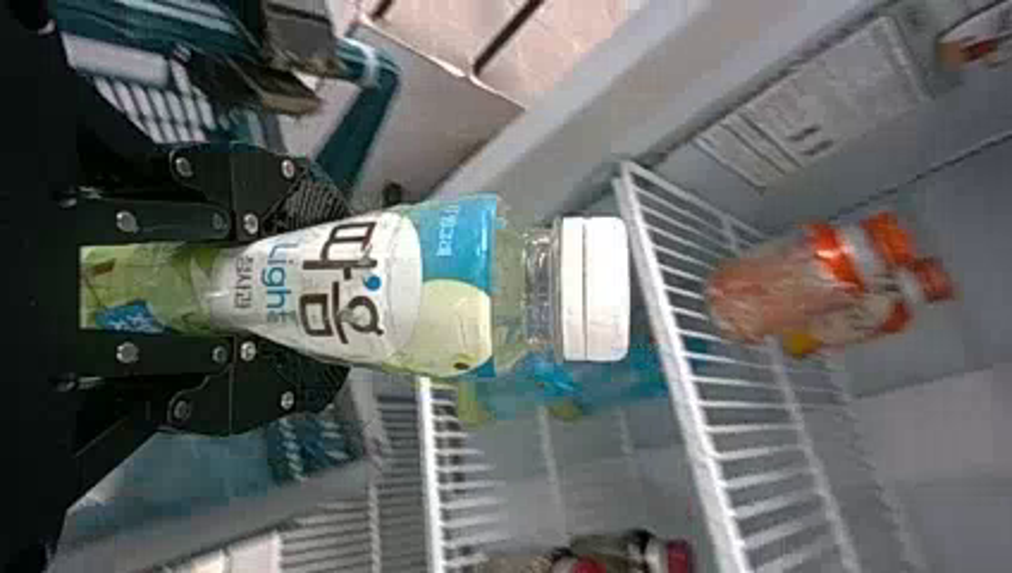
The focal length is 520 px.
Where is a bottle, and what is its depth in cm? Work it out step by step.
Pixel: (423, 290)
Opposite edges: (355, 218), (355, 361)
Apparent span = 361 - 218 = 143 px
Real span ≈ 3.8 cm
Depth = focal length · real span / apparent span = 520 · 3.8 / 143 = 13.8 cm
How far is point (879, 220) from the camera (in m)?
0.336
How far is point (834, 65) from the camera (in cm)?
36.2
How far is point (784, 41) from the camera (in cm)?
33.7
